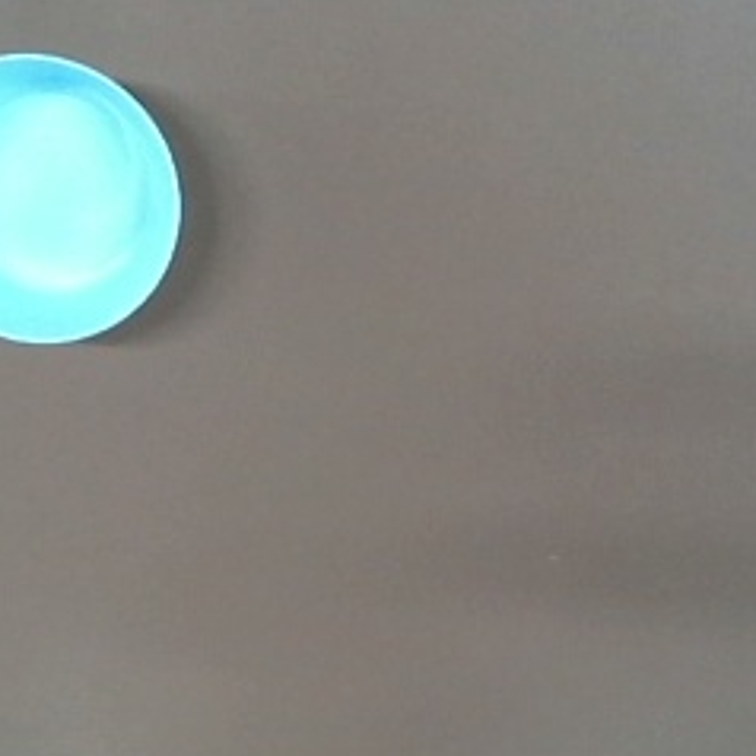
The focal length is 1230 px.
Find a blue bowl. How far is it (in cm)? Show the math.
Pixel: (33, 179)
Opposite edges: (36, 55), (36, 341)
Apparent span = 341 − 55 = 286 px
Real span ≈ 11.9 cm
Depth = focal length × real span / apparent span = 1230 × 11.9 / 286 = 51.2 cm
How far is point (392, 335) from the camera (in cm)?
57.4
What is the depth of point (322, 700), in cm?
63.8
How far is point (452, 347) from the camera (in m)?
0.58
